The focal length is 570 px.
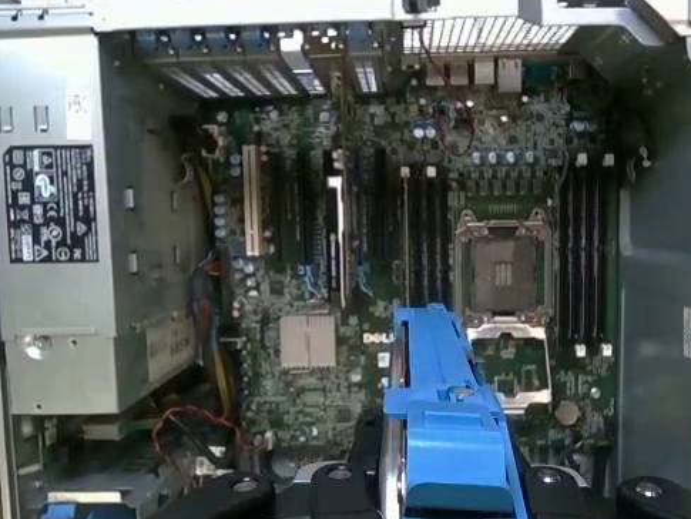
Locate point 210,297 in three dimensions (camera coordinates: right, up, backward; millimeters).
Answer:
(-95, -27, -405)

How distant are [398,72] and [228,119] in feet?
0.471

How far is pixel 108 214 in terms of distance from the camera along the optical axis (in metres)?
0.321

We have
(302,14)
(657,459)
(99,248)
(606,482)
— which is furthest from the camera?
(606,482)

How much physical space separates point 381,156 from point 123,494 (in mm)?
293

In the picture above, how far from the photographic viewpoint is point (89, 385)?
328 mm

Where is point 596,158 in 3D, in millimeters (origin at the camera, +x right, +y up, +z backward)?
(197, 79, -430)

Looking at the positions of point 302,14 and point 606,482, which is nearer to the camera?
point 302,14

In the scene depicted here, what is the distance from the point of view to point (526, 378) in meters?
0.449

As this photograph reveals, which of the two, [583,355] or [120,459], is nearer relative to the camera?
[120,459]

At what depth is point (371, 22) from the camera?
0.298 m

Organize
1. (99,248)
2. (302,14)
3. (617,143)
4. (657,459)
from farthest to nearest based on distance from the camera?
1. (617,143)
2. (657,459)
3. (99,248)
4. (302,14)

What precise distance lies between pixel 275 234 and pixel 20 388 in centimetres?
20.5

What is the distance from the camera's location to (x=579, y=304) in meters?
0.441

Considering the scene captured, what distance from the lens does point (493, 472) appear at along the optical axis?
9.9cm

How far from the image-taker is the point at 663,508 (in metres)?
0.099

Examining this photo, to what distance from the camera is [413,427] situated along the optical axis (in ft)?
0.368

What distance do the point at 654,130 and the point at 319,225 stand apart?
0.255 metres

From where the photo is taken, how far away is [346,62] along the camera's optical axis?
0.355 meters

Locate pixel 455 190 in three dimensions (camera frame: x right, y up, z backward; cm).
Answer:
(8.7, 5.5, -44.4)

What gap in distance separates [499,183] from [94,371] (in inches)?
12.18

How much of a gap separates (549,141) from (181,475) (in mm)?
370

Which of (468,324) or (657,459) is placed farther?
(468,324)
